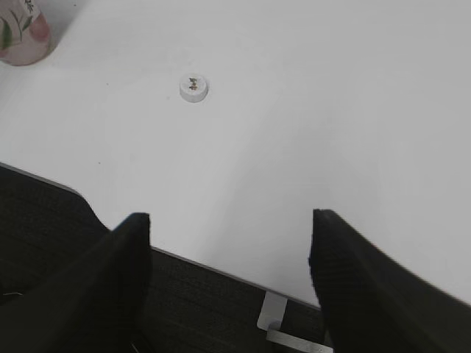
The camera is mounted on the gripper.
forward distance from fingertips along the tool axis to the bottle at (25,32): 0.264 m.
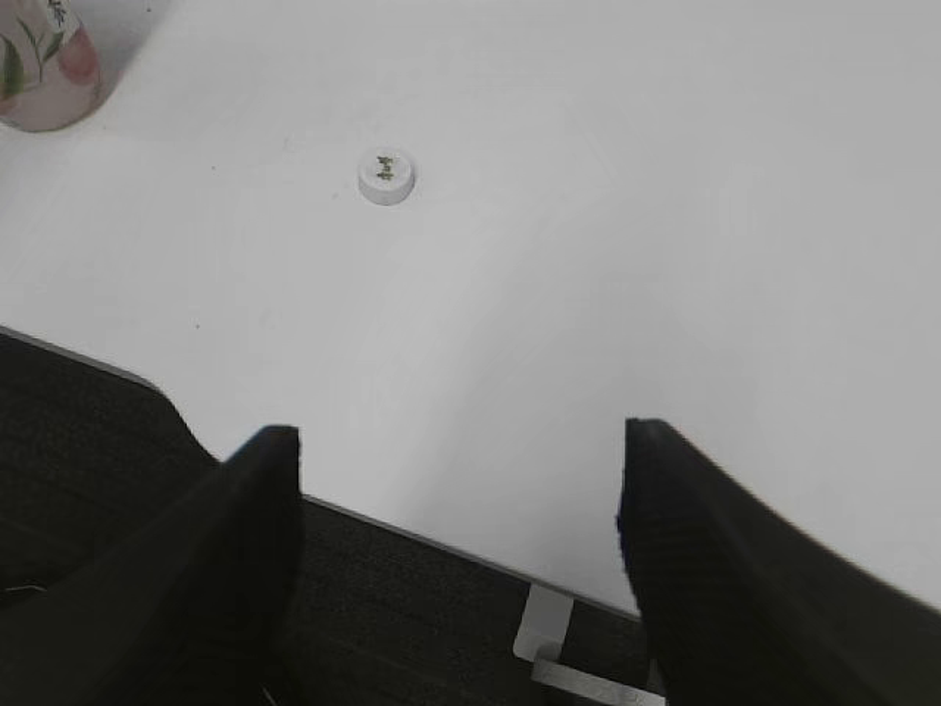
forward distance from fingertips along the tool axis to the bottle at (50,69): 0.265 m.
